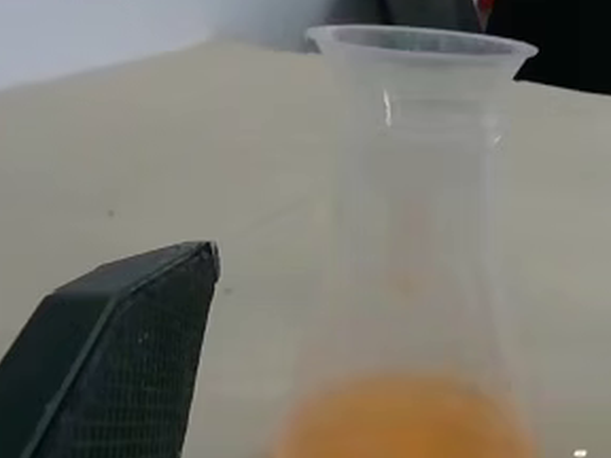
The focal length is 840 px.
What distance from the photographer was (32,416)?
0.216 feet

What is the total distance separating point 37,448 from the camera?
0.064m

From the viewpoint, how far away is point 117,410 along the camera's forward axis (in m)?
0.074

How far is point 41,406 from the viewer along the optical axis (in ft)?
0.219

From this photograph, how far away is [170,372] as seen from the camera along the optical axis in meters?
0.088

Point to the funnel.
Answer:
(419, 54)

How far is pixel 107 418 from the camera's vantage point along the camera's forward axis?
73 millimetres

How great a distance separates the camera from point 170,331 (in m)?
0.089
